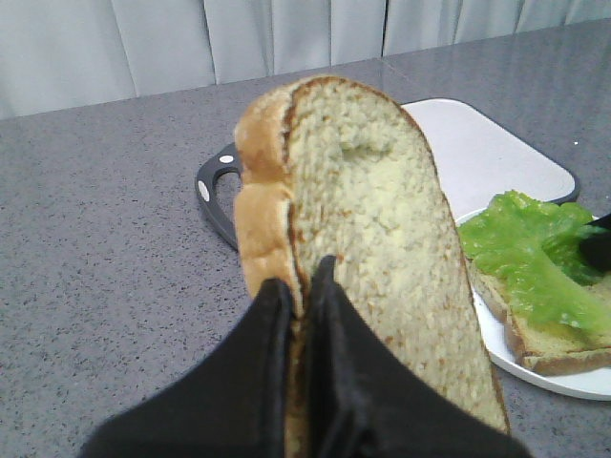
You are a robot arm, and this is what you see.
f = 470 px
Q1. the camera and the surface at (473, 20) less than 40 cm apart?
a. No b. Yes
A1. a

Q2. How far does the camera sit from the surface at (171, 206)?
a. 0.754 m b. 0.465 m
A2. b

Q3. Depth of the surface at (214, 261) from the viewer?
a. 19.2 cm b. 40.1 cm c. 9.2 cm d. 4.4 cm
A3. b

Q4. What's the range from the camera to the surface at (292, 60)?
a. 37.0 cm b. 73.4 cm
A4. b

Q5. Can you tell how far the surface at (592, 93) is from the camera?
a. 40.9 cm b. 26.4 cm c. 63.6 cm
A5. c

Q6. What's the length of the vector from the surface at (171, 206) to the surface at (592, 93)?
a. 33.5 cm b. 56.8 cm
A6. b

